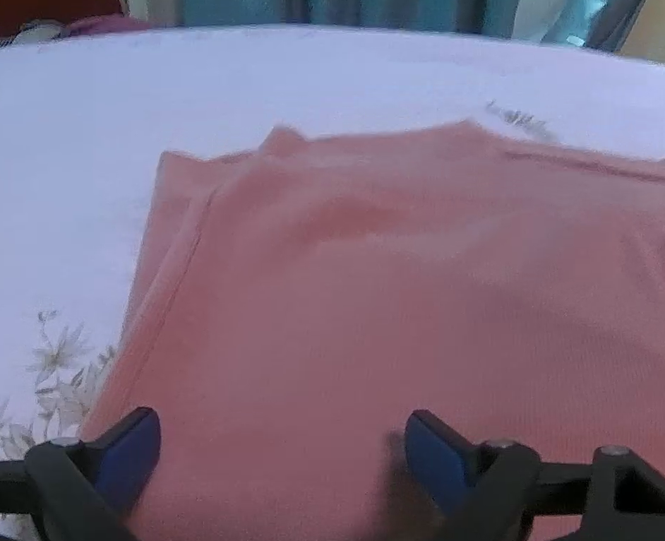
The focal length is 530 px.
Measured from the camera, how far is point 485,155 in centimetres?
31.6

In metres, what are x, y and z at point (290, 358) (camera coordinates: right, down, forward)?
(-0.016, 0.033, 0.197)

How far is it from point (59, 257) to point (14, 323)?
4.5cm

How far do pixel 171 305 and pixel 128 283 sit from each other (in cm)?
3.0

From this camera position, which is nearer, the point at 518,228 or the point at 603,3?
the point at 518,228

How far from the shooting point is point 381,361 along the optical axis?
198 millimetres

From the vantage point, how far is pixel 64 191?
0.912ft

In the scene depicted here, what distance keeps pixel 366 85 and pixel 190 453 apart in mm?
313

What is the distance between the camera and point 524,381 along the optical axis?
19.4cm

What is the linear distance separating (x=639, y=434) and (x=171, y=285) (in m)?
0.202

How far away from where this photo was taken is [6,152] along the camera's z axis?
0.310 metres

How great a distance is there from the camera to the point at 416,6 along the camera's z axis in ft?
3.936

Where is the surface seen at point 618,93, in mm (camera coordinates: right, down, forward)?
(270, -166, 418)

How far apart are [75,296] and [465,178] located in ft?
0.717

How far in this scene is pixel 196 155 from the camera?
30.7 cm

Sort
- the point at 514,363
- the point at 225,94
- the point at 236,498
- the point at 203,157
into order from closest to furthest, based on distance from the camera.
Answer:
the point at 236,498 → the point at 514,363 → the point at 203,157 → the point at 225,94

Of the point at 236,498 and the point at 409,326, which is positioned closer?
the point at 236,498

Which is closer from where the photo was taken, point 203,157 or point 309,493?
point 309,493

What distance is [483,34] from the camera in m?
1.204

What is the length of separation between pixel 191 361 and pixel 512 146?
0.822 feet

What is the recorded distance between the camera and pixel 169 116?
34.3cm

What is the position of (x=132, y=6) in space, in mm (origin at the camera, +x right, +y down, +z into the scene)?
(-529, -730, 1225)

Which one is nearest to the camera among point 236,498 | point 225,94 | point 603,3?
point 236,498
